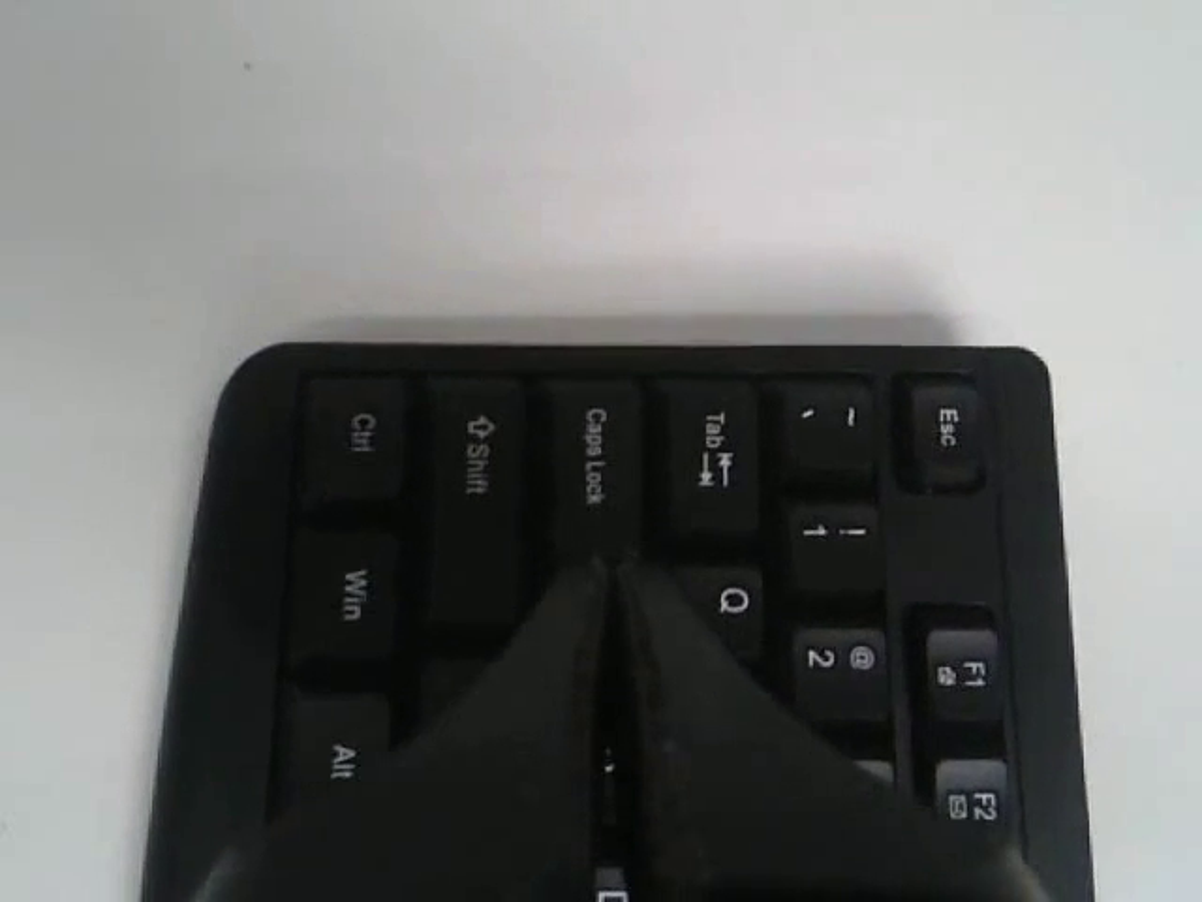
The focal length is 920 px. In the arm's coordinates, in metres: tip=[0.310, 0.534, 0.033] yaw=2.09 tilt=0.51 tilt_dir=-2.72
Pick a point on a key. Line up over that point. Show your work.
Key: pixel (477, 414)
Where the gripper would land: (591, 642)
Error right in the picture ≈ -0.020 m
Error up in the picture ≈ 0.038 m
Picture right, in the arm's axes = (cos(yaw), sin(yaw)) = (cos(2.09), sin(2.09)) = (-0.496, 0.868)
Picture up, in the arm's axes = (-sin(yaw), cos(yaw)) = (-0.868, -0.496)
Move = error right × picture right + error up × picture up = -0.020 × (-0.496, 0.868) + 0.038 × (-0.868, -0.496) = (-0.023, -0.036) m
New position = tip + move = (0.310, 0.534) + (-0.023, -0.036) = (0.287, 0.498) m
Length of the move = √((-0.023)² + (-0.036)²) = 0.043 m
Lined up before the move (within 0.02 m)? 0.043 ≥ 0.02, so no
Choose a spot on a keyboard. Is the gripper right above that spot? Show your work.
Keyboard: pixel (849, 506)
Where the gripper would land: (591, 642)
Error right in the picture ≈ 0.040 m
Error up in the picture ≈ 0.024 m
Picture right, in the arm's axes = (cos(yaw), sin(yaw)) = (cos(2.09), sin(2.09)) = (-0.496, 0.868)
Picture up, in the arm's axes = (-sin(yaw), cos(yaw)) = (-0.868, -0.496)
Move = error right × picture right + error up × picture up = 0.040 × (-0.496, 0.868) + 0.024 × (-0.868, -0.496) = (-0.041, 0.023) m
New position = tip + move = (0.310, 0.534) + (-0.041, 0.023) = (0.269, 0.557) m
Length of the move = √((-0.041)² + 0.023²) = 0.047 m
Lined up (within 0.02 m)? 0.047 ≥ 0.02, so no
